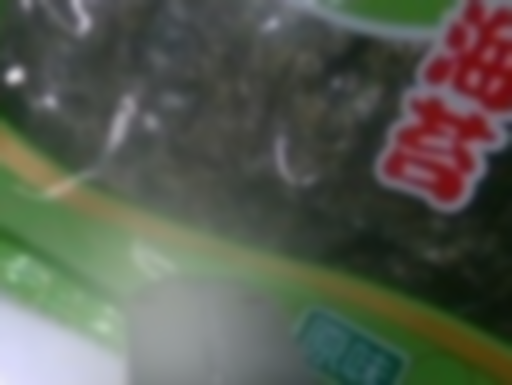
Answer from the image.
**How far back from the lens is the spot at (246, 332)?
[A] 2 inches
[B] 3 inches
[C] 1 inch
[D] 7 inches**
[B] 3 inches

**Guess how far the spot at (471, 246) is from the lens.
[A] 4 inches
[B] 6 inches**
[A] 4 inches

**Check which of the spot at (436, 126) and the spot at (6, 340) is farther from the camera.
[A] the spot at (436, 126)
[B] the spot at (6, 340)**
[B] the spot at (6, 340)

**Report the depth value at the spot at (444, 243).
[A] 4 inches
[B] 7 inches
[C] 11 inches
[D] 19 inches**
[A] 4 inches

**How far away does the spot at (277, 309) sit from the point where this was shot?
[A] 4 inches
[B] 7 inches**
[A] 4 inches

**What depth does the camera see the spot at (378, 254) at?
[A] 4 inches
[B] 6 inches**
[A] 4 inches

